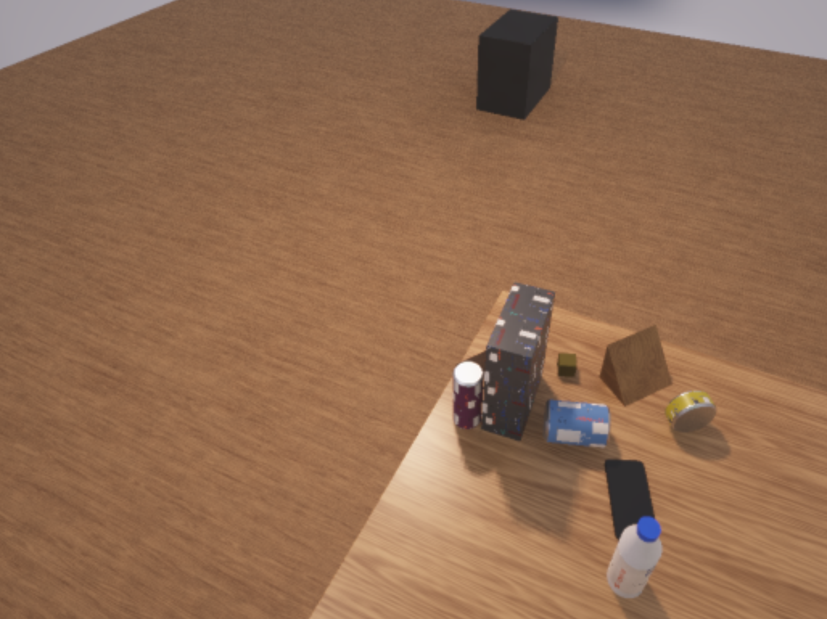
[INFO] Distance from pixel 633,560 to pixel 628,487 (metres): 0.204
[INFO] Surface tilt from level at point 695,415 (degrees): 89
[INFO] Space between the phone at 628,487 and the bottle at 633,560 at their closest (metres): 0.029
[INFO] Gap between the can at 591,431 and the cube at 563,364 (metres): 0.096
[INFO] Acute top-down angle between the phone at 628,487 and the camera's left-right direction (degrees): 84
